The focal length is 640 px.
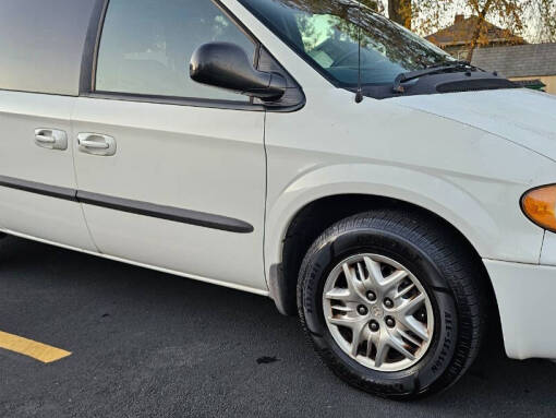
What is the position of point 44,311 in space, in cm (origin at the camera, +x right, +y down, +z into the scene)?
(-133, 58, 366)

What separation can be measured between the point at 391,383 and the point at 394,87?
3.92ft

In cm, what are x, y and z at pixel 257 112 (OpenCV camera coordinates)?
(-8, -40, 268)

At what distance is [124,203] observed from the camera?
10.3 ft

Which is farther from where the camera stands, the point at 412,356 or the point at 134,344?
the point at 134,344

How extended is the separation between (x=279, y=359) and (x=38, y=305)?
63.5 inches

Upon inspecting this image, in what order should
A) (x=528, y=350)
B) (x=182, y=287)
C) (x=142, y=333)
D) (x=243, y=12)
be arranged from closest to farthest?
1. (x=528, y=350)
2. (x=243, y=12)
3. (x=142, y=333)
4. (x=182, y=287)

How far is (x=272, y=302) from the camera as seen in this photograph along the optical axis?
3.71 meters

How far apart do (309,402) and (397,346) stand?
44cm

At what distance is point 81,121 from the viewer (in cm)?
319

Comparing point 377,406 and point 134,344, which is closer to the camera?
point 377,406

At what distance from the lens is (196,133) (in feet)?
9.24

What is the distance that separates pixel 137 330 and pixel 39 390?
27.5 inches

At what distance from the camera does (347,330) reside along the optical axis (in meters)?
2.64

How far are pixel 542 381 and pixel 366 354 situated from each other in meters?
0.78

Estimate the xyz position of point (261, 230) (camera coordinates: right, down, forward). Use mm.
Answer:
(-72, 94, 2748)

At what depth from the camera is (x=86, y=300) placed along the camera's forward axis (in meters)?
3.83

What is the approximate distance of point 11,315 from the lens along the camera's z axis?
11.8 feet

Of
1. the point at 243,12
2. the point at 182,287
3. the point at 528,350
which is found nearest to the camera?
the point at 528,350

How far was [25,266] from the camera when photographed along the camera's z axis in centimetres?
450

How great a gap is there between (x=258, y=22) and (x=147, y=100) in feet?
2.10

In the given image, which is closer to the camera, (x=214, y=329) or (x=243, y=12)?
(x=243, y=12)

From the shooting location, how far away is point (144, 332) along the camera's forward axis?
333 centimetres
